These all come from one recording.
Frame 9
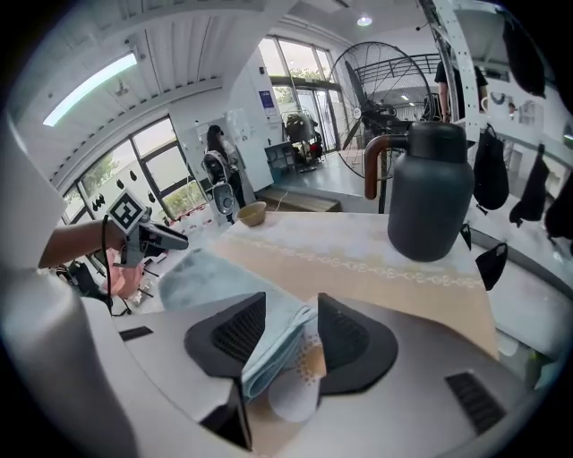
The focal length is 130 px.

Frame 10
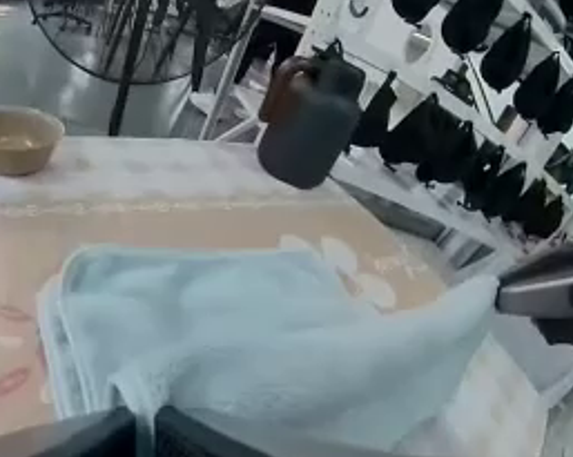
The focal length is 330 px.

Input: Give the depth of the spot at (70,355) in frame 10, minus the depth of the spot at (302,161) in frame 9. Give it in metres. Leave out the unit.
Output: -3.28
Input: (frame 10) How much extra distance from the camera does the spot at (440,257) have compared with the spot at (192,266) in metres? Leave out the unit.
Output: 2.26
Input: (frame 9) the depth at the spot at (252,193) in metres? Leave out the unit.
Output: 2.78
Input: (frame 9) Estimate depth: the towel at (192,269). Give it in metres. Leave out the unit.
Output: 0.27
